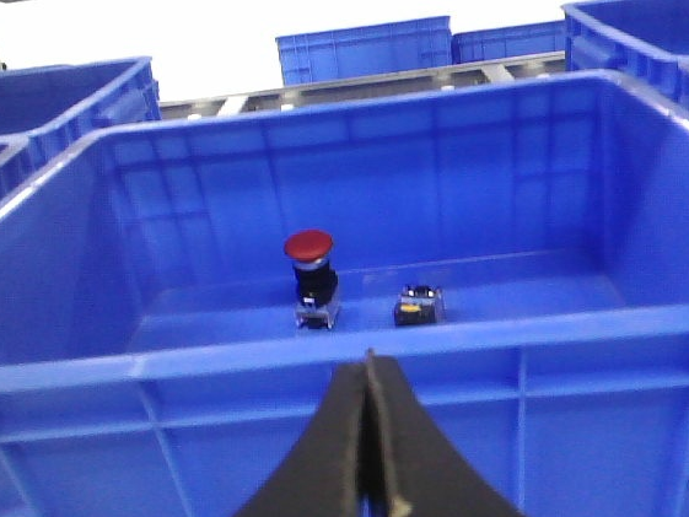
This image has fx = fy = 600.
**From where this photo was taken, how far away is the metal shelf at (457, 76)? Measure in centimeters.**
104.6 centimeters

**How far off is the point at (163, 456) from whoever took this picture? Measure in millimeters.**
238 millimeters

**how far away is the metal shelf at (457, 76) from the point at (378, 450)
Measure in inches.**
40.8 inches

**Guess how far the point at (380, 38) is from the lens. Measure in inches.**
52.8 inches

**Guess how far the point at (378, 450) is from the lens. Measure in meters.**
0.089 meters

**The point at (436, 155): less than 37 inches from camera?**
yes

